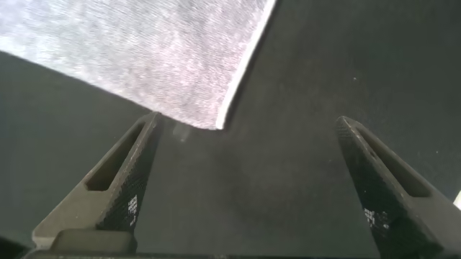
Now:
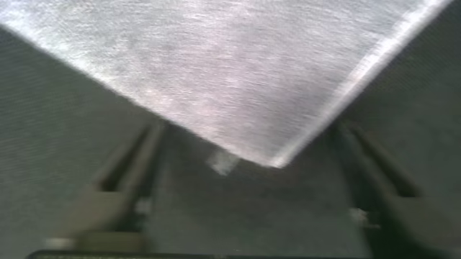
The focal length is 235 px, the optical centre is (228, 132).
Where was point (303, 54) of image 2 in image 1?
[214, 61]
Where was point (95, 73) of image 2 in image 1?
[114, 89]
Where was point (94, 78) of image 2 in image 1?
[114, 92]
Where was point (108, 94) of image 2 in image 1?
[119, 100]
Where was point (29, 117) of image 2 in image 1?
[78, 121]
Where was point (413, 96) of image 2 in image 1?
[284, 73]
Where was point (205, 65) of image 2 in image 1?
[167, 75]
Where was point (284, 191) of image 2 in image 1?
[230, 146]
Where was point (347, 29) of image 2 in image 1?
[232, 45]
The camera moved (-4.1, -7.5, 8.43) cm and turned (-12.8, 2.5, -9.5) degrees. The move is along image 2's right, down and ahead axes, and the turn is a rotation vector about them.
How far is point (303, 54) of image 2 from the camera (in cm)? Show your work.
Same point in image 1: (214, 61)
Lens distortion: small
Without the rotation = (214, 61) rotated by (12.8, -2.5, 9.5) degrees = (220, -4)
Disparity in x = 220 − 303 = -83 px
Pixels from centre = 220 − 228 = -8 px
Depth = (focal length × move right − pixels from centre × move ahead) ÷ disparity = (235 × (-4.1) − (-8) × 8.43) ÷ (-83) = (-963.5 − (-67.44)) ÷ (-83) = -896.06 ÷ (-83) = 10.8 cm
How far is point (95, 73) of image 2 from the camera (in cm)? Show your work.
Same point in image 1: (114, 89)
Lens distortion: small
Without the rotation = (114, 89) rotated by (12.8, -2.5, 9.5) degrees = (105, 8)
Disparity in y = 8 − 73 = -65 px
Pixels from centre = 8 − 132 = -124 px
Depth = (focal length × move down − pixels from centre × move ahead) ÷ disparity = (235 × (-7.5) − (-124) × 8.43) ÷ (-65) = (-1762.5 − (-1045.32)) ÷ (-65) = -717.18 ÷ (-65) = 11.0 cm
